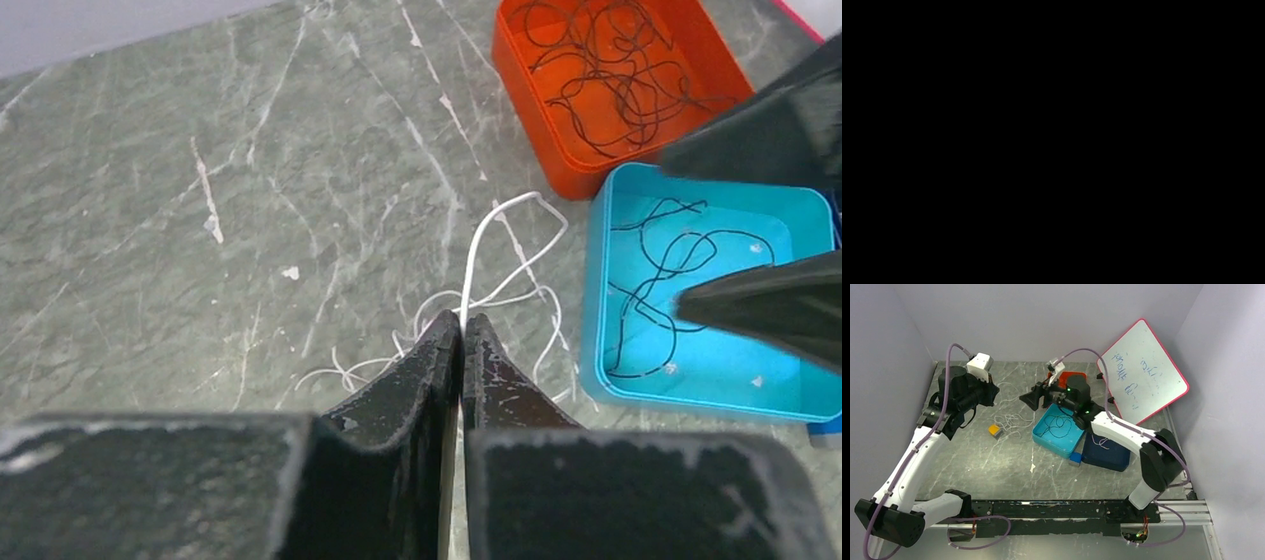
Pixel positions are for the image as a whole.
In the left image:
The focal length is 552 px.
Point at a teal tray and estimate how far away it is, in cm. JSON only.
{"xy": [595, 294], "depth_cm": 41.7}
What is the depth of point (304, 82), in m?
0.506
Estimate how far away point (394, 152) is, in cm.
49.0
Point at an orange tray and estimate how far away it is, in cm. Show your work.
Pixel: (522, 90)
Opposite edges: (518, 115), (703, 6)
Apparent size = √((703 - 518)² + (115 - 6)²) = 215 px
Real size ≈ 20.0 cm
Depth = focal length · real size / apparent size = 552 · 20.0 / 215 = 51.3 cm
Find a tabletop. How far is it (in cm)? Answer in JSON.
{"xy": [141, 230], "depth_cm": 44.8}
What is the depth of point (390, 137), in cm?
49.4
